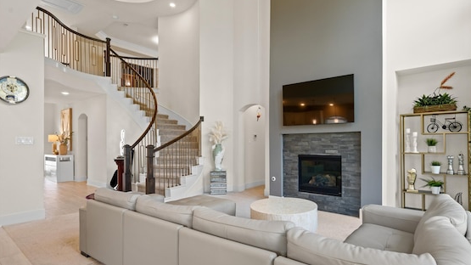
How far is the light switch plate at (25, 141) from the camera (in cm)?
430.9
